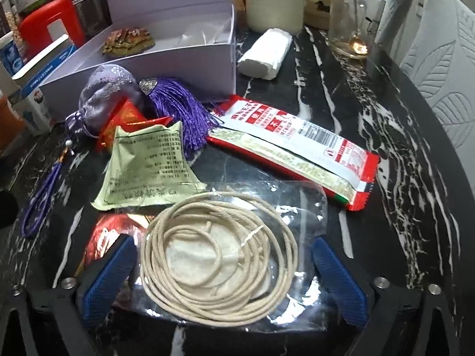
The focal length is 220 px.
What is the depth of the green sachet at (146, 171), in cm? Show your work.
Real size ≈ 4.8 cm
Edge pixels: (143, 128), (150, 206)
Apparent size = √((150 − 143)² + (206 − 128)²) = 78 px
Distance from the camera = focal length × real size ÷ apparent size = 220 × 4.8 ÷ 78 = 13.5 cm
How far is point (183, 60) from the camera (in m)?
0.162
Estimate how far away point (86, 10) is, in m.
0.258
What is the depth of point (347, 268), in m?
0.075
